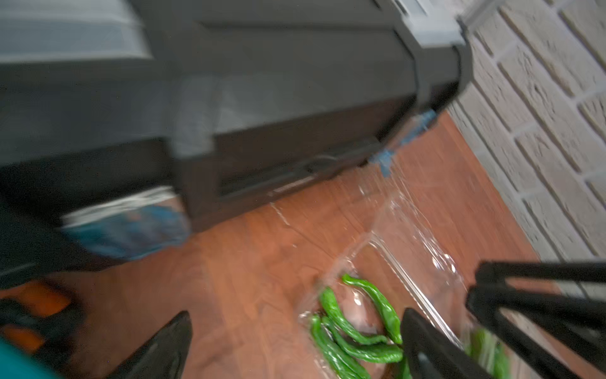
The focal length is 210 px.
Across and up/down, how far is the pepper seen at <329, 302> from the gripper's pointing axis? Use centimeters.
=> Right: 3.6 cm and down: 13.4 cm
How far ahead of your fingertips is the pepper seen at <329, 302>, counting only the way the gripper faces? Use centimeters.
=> 11.0 cm
